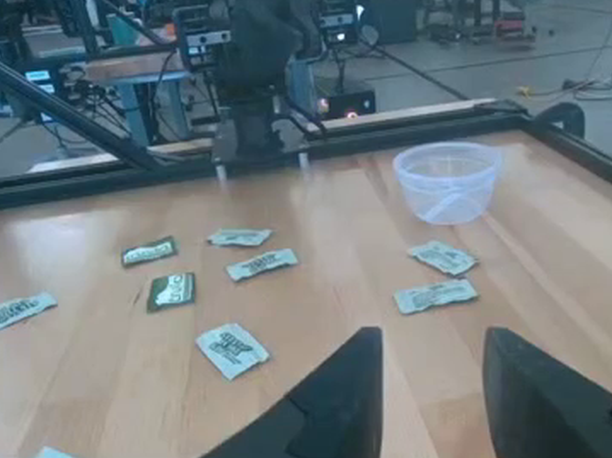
fingertip distance (the green-and-white sachet @ (456, 291)): 328 mm
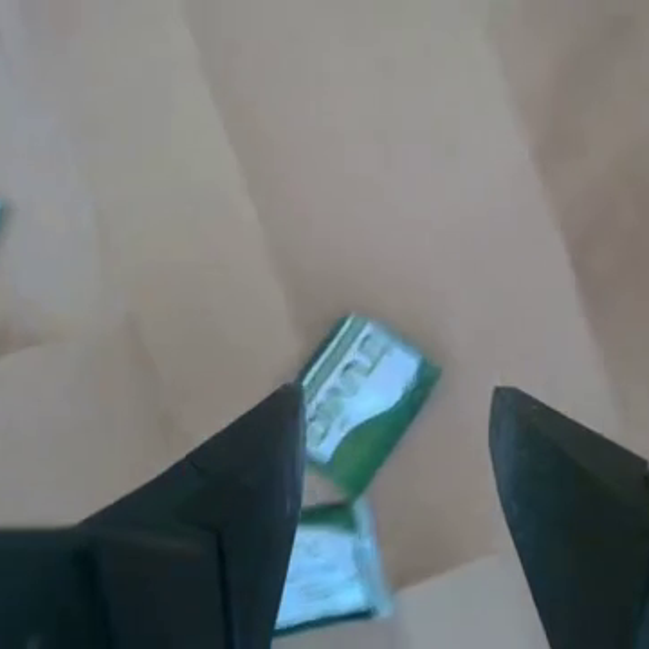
fingertip distance (the green-and-white Truvia sachet @ (370, 377)): 79 mm
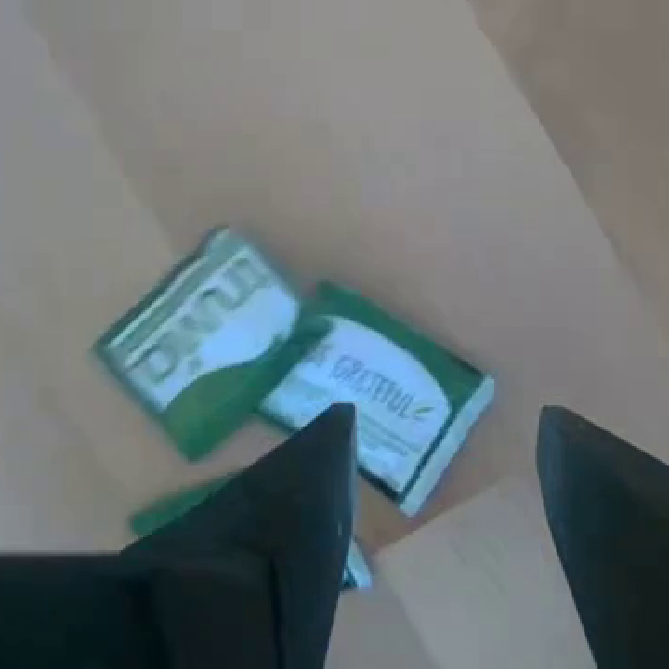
fingertip distance (the green-and-white Truvia sachet @ (380, 368)): 41 mm
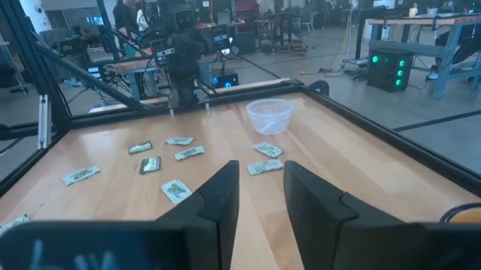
fingertip distance (the green-and-white sachet @ (264, 147)): 390 mm
